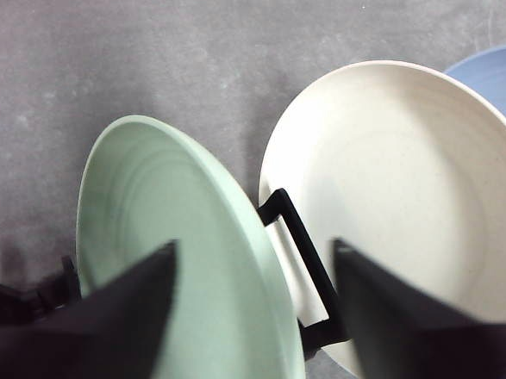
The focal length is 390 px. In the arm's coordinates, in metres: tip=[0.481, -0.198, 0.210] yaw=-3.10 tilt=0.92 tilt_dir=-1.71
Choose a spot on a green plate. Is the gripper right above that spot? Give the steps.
Green plate: at (189, 259)
Where the gripper would land: (246, 264)
Error right in the picture ≈ -0.018 m
Error up in the picture ≈ 0.019 m
Picture right, in the arm's axes = (cos(yaw), sin(yaw)) = (cos(-3.10), sin(-3.10)) = (-0.999, -0.042)
Picture up, in the arm's axes = (-sin(yaw), cos(yaw)) = (0.042, -0.999)
Move = error right * picture right + error up * picture up = -0.018 * (-0.999, -0.042) + 0.019 * (0.042, -0.999) = (0.019, -0.018) m
New position = tip + move = (0.481, -0.198) + (0.019, -0.018) = (0.500, -0.216) m
Length of the move = sqrt(0.019^2 + (-0.018)^2) = 0.026 m
Lined up (within 0.02 m)? 0.026 >= 0.02, so no
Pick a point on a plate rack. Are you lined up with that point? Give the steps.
Plate rack: at (311, 257)
Where the gripper would land: (246, 264)
Error right in the picture ≈ 0.067 m
Error up in the picture ≈ 0.043 m
Picture right, in the arm's axes = (cos(yaw), sin(yaw)) = (cos(-3.10), sin(-3.10)) = (-0.999, -0.042)
Picture up, in the arm's axes = (-sin(yaw), cos(yaw)) = (0.042, -0.999)
Move = error right * picture right + error up * picture up = 0.067 * (-0.999, -0.042) + 0.043 * (0.042, -0.999) = (-0.065, -0.046) m
New position = tip + move = (0.481, -0.198) + (-0.065, -0.046) = (0.416, -0.244) m
Length of the move = sqrt((-0.065)^2 + (-0.046)^2) = 0.080 m
Lined up (within 0.02 m)? 0.080 >= 0.02, so no
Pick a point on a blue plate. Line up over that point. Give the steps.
Blue plate: at (498, 72)
Where the gripper would land: (246, 264)
Error right in the picture ≈ 0.219 m
Error up in the picture ≈ 0.189 m
Picture right, in the arm's axes = (cos(yaw), sin(yaw)) = (cos(-3.10), sin(-3.10)) = (-0.999, -0.042)
Picture up, in the arm's axes = (-sin(yaw), cos(yaw)) = (0.042, -0.999)
Move = error right * picture right + error up * picture up = 0.219 * (-0.999, -0.042) + 0.189 * (0.042, -0.999) = (-0.211, -0.198) m
New position = tip + move = (0.481, -0.198) + (-0.211, -0.198) = (0.270, -0.396) m
Length of the move = sqrt((-0.211)^2 + (-0.198)^2) = 0.289 m
Lined up to begin with (within 0.02 m)? 0.289 >= 0.02, so no
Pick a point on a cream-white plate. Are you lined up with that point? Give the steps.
Cream-white plate: at (395, 215)
Where the gripper would land: (246, 264)
Error right in the picture ≈ 0.110 m
Error up in the picture ≈ 0.059 m
Picture right, in the arm's axes = (cos(yaw), sin(yaw)) = (cos(-3.10), sin(-3.10)) = (-0.999, -0.042)
Picture up, in the arm's axes = (-sin(yaw), cos(yaw)) = (0.042, -0.999)
Move = error right * picture right + error up * picture up = 0.110 * (-0.999, -0.042) + 0.059 * (0.042, -0.999) = (-0.107, -0.064) m
New position = tip + move = (0.481, -0.198) + (-0.107, -0.064) = (0.374, -0.262) m
Length of the move = sqrt((-0.107)^2 + (-0.064)^2) = 0.125 m
Lined up (within 0.02 m)? 0.125 >= 0.02, so no
